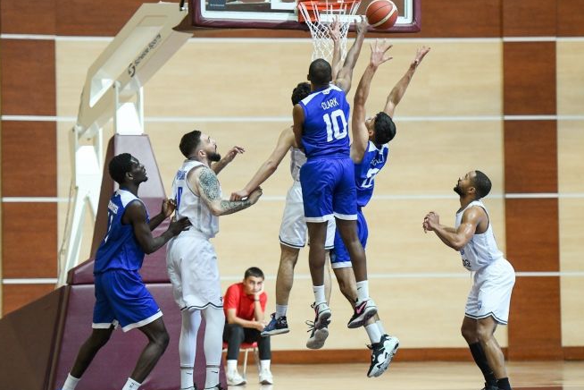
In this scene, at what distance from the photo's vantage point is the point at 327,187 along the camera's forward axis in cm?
1531

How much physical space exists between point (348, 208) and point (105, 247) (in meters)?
2.17

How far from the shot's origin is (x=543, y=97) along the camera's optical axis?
2754 cm

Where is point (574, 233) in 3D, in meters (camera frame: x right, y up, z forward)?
(3.69, -0.50, 27.57)

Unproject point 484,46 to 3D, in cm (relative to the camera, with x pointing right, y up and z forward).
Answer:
(252, 195, 2771)

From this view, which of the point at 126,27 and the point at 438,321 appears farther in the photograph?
the point at 438,321

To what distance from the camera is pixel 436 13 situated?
27666 millimetres

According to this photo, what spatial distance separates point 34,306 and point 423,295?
8651 millimetres

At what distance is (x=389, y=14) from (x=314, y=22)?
647mm

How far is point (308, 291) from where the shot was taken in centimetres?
2689

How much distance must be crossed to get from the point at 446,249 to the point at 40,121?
549 centimetres

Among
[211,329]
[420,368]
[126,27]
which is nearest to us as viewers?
[211,329]

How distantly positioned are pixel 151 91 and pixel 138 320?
35.7 ft

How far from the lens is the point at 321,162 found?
15306mm

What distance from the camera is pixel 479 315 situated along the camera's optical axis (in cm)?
1748

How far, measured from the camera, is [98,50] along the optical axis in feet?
87.8

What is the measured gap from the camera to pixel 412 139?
27494mm

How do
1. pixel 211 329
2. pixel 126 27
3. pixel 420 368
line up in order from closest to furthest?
pixel 211 329
pixel 126 27
pixel 420 368

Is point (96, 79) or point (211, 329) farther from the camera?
point (96, 79)

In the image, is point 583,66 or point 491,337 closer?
point 491,337

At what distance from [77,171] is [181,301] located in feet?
17.2

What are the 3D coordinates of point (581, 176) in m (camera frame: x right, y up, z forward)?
(3.79, 0.24, 27.64)

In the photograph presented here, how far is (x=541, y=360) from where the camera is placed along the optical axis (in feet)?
89.3
